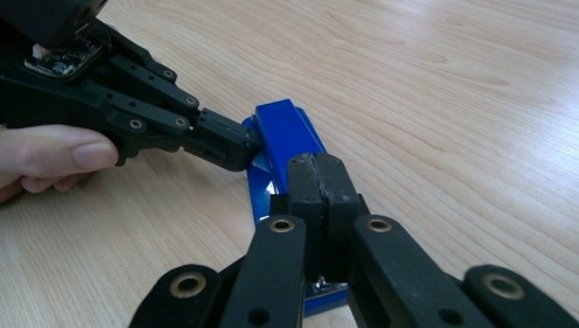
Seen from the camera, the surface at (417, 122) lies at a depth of 21 cm.
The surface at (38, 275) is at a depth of 17 cm.
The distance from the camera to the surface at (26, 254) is 17 cm.
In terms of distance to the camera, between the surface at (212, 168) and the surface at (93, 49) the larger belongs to the surface at (212, 168).
